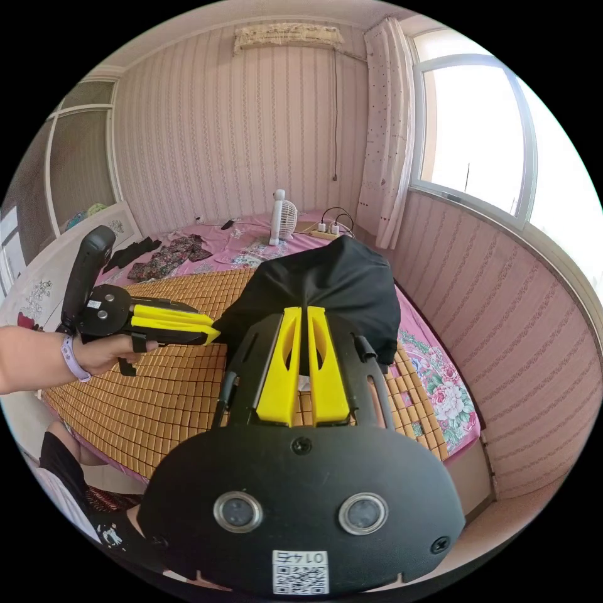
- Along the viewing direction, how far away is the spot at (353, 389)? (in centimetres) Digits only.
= 7
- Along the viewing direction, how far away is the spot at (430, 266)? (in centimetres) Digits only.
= 103
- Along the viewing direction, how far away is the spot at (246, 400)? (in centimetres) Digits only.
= 6
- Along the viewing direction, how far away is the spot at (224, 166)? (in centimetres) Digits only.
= 121
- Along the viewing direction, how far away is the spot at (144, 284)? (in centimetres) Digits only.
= 72
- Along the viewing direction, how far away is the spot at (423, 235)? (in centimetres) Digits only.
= 103
